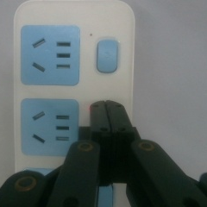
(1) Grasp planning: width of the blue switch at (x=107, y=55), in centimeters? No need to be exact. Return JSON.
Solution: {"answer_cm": 1}
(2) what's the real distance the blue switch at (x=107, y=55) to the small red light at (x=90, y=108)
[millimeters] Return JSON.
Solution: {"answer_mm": 32}
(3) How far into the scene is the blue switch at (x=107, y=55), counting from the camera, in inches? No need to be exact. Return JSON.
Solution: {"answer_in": 4}
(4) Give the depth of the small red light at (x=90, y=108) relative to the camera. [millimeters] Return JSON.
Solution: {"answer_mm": 108}
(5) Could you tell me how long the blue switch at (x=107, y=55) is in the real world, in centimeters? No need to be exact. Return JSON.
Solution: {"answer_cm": 2}
